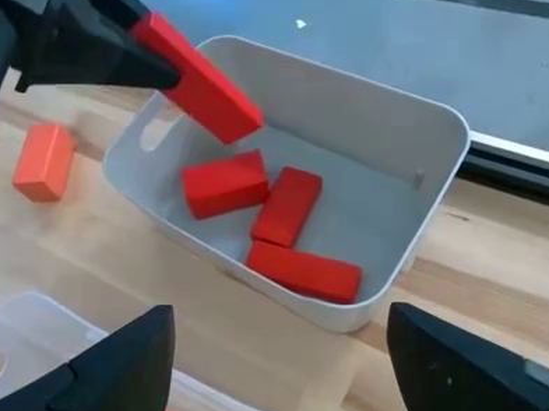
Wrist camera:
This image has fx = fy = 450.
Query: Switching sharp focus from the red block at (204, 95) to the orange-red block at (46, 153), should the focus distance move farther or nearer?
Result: farther
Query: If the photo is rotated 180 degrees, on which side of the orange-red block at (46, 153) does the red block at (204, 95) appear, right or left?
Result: left
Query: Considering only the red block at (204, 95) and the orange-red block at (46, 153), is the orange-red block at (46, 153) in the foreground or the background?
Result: the background
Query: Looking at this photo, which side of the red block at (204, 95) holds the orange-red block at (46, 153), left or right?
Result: left
